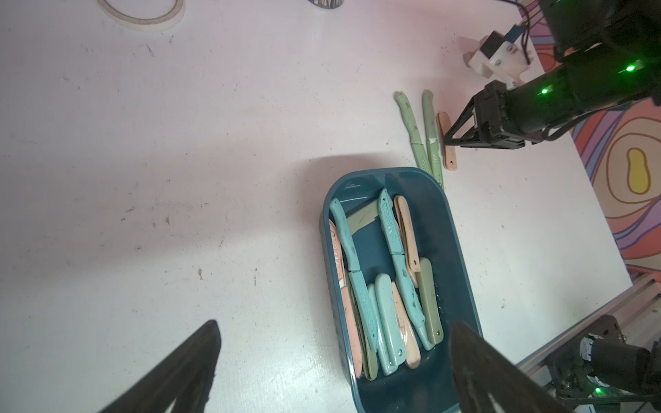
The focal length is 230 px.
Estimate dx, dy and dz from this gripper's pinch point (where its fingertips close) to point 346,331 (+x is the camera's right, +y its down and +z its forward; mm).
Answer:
(13, 62, 121)

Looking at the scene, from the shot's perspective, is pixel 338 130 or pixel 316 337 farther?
pixel 338 130

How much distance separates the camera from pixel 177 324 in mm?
226

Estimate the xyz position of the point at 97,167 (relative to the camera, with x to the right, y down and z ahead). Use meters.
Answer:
(-0.237, -0.034, 0.233)

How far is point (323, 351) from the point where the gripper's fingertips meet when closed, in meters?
0.200

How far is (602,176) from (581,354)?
40.8 centimetres

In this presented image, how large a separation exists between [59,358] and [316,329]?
0.742 feet

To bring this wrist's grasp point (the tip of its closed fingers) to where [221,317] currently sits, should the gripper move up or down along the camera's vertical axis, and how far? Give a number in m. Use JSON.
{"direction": "down", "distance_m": 0.061}

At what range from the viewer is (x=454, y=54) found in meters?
0.456

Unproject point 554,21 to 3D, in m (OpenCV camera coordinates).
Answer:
(0.215, -0.164, 0.222)

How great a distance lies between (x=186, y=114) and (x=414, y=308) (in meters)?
0.350

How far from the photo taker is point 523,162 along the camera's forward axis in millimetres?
446

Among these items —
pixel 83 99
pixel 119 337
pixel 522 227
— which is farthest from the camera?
pixel 522 227

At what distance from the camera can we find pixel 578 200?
0.477 m

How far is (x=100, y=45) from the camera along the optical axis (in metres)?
0.258

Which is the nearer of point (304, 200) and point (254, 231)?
point (254, 231)

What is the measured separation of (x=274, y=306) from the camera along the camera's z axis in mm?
257

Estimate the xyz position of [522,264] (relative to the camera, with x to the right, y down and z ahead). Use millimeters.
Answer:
(320, 96, 387)

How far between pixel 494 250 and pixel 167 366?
0.439 m

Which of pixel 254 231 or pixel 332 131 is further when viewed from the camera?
pixel 332 131

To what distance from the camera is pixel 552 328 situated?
37.6 centimetres

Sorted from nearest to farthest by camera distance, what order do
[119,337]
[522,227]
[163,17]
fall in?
[119,337], [163,17], [522,227]

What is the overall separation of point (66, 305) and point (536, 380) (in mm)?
586

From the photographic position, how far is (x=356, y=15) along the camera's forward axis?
396mm

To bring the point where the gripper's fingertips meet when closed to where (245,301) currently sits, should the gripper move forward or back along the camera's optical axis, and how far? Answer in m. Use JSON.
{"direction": "forward", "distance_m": 0.154}

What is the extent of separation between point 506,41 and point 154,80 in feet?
1.488

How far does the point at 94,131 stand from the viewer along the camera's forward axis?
0.239 m
